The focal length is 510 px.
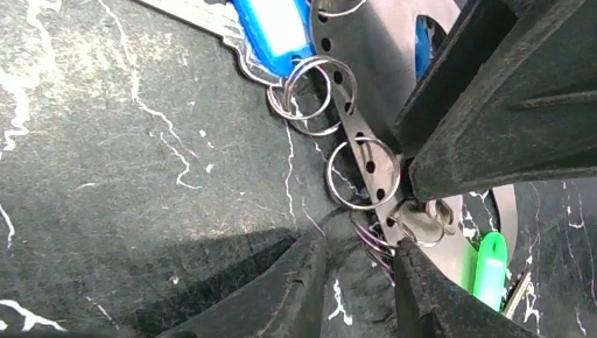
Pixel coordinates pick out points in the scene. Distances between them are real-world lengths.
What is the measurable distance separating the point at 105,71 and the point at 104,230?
0.120 ft

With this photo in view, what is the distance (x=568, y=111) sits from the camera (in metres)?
0.12

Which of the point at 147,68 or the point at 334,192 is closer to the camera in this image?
the point at 147,68

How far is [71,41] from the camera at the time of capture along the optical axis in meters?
0.12

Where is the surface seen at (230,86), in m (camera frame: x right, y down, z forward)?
(-0.018, -0.022, 0.140)

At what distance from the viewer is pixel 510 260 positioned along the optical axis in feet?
0.69

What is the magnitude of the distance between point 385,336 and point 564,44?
10.8 centimetres

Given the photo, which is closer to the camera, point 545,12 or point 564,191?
point 545,12

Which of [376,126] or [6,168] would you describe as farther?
[376,126]

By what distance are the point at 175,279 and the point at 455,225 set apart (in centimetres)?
10.7

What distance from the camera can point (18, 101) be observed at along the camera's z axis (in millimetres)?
113

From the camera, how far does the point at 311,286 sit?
0.12 m

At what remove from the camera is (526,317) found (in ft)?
0.71

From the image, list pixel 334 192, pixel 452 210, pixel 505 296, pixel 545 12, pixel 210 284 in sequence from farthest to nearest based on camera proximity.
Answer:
pixel 505 296, pixel 452 210, pixel 334 192, pixel 210 284, pixel 545 12

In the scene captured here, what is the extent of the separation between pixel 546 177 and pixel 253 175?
82 mm

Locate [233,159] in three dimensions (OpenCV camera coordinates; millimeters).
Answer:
(-17, -3, 140)

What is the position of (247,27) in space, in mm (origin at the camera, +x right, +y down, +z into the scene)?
(-13, -38, 140)

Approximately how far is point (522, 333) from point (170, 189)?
3.53 inches

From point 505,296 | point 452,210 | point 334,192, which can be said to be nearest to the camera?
point 334,192

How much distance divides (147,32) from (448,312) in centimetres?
9.6

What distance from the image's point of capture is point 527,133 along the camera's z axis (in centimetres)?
12.9

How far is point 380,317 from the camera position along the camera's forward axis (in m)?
0.17

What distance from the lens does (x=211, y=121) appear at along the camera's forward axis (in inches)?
5.39
